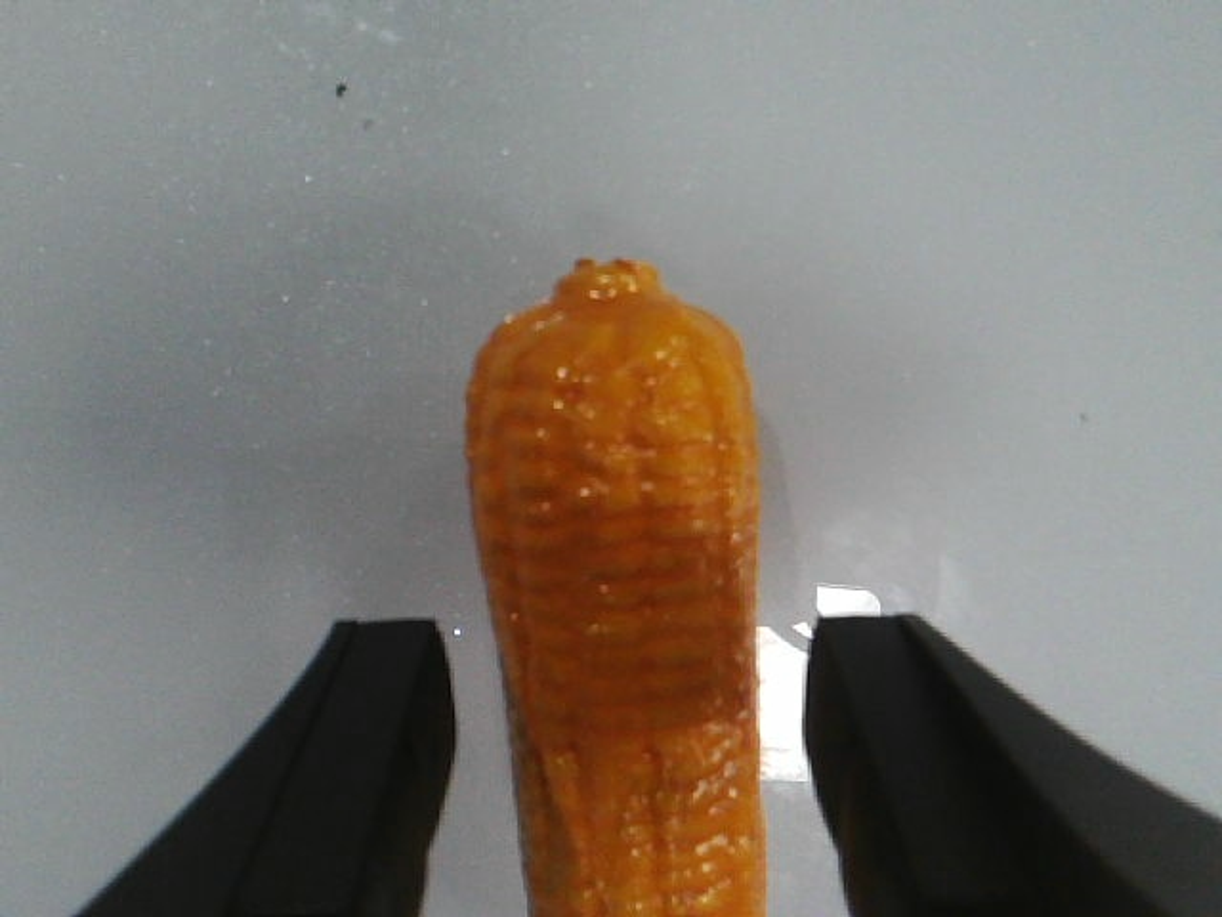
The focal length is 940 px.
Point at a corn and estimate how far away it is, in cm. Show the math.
Position in the image: (608, 396)
Opposite edges: (487, 591), (752, 586)
Span in the image = √((752 − 487)² + (591 − 586)²) = 265 px
Real span ≈ 3.7 cm
Depth = focal length × real span ÷ span in the image = 940 × 3.7 ÷ 265 = 13.1 cm
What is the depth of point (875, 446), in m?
0.170
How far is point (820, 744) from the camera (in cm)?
10.9
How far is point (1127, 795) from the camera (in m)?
0.074
